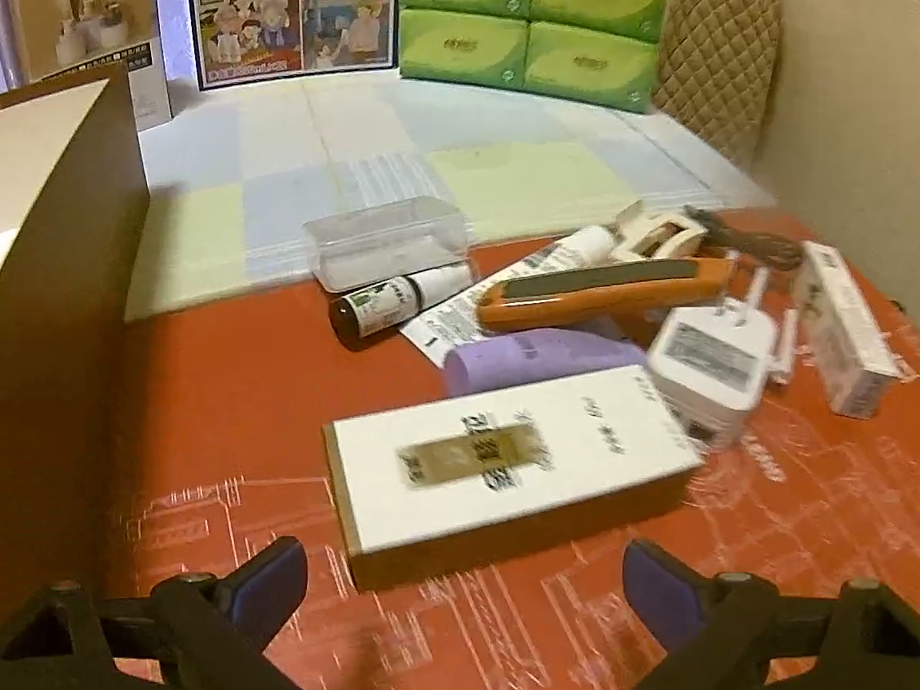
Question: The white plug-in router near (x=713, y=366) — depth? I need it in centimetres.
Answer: 27.1cm

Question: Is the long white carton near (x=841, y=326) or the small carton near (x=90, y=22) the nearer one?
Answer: the long white carton

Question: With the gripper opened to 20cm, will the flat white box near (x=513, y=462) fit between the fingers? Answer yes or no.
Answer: yes

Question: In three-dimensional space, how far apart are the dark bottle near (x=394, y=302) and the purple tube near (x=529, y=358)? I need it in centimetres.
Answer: 8.0cm

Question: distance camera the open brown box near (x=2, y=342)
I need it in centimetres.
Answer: 15.2cm

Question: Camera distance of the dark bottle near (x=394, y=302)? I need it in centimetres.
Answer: 30.7cm

